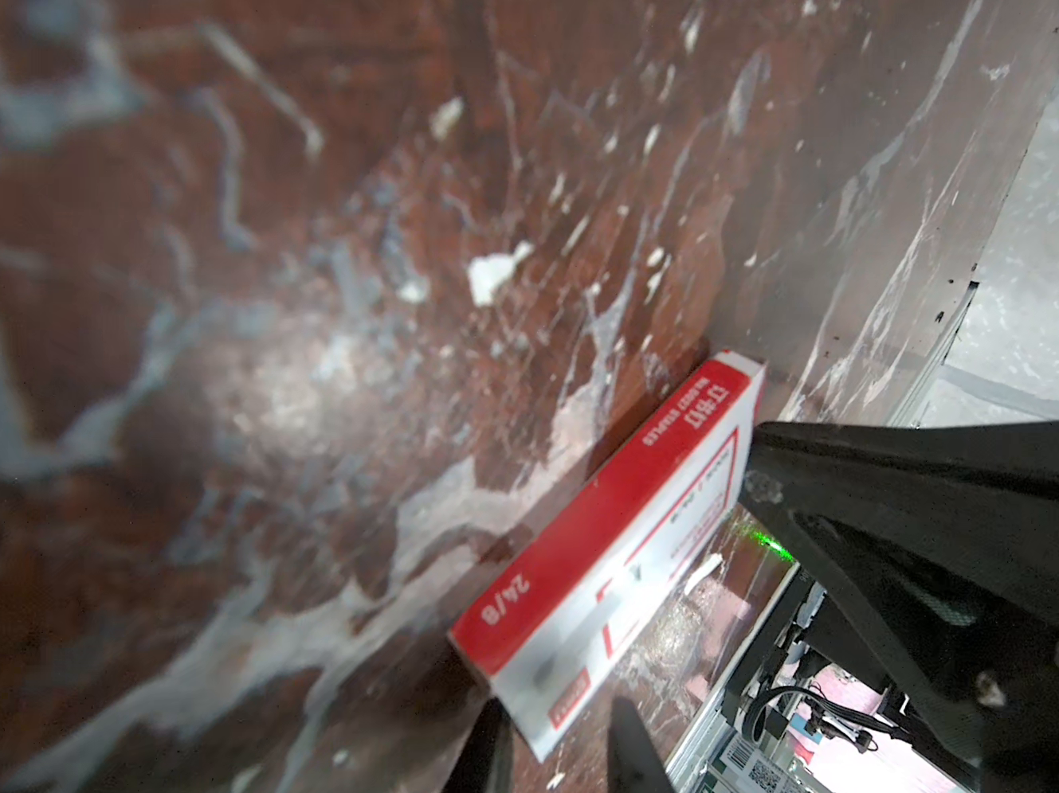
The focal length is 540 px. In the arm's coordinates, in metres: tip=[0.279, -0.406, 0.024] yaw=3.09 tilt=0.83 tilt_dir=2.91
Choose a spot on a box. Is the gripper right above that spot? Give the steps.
Box: at (543, 635)
Spot straight below the gripper: (552, 731)
Error right in the image ≈ -0.001 m
Error up in the image ≈ 0.025 m
Image right, in the arm's axes = (cos(yaw), sin(yaw)) = (cos(3.09), sin(3.09)) = (-0.999, 0.052)
Image up, in the arm's axes = (-sin(yaw), cos(yaw)) = (-0.052, -0.999)
Move = error right * image right + error up * image up = -0.001 * (-0.999, 0.052) + 0.025 * (-0.052, -0.999) = (0.000, -0.025) m
New position = tip + move = (0.279, -0.406) + (0.000, -0.025) = (0.279, -0.431) m
Length of the move = sqrt(0.000^2 + (-0.025)^2) = 0.025 m
Lined up (within 0.02 m)? 0.025 >= 0.02, so no
